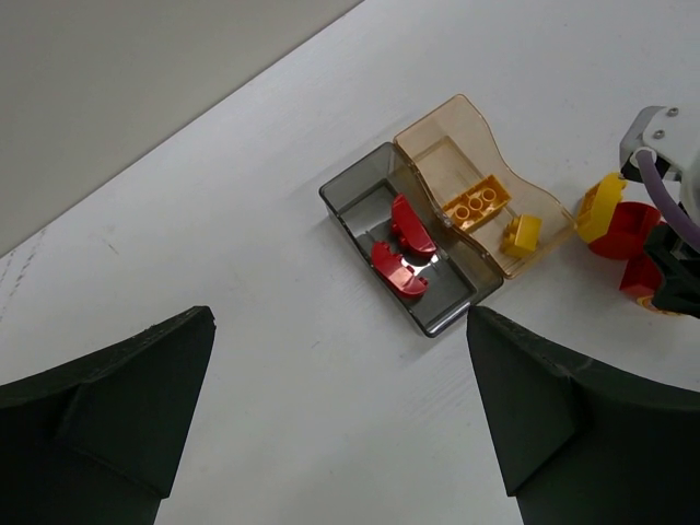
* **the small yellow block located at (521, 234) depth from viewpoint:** 387 millimetres
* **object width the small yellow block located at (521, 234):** 31 millimetres
